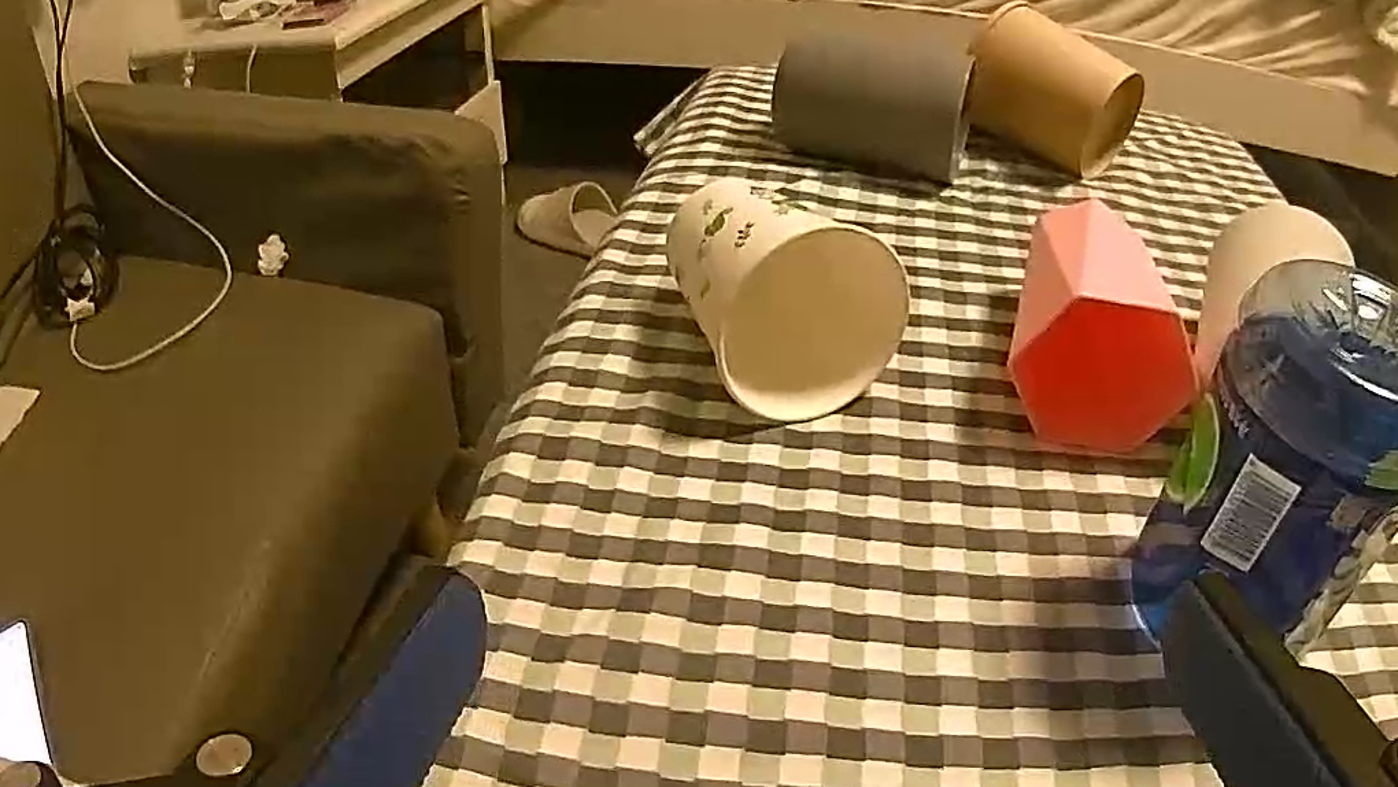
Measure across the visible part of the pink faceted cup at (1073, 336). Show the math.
Real size ≈ 6.0 cm
Endpoints: (1008, 363), (1172, 296)
Apparent size = √((1172 - 1008)² + (363 - 296)²) = 177 px
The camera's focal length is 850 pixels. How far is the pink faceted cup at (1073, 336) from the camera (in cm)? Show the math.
Distance = focal length · real size / apparent size = 850 · 6.0 / 177 = 28.8 cm
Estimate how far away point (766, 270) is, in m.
0.26
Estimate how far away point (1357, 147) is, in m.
1.28
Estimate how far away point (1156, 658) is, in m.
0.22
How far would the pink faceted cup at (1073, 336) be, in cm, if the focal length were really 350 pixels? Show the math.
Distance = focal length · real size / apparent size = 350 · 6.0 / 177 = 11.9 cm
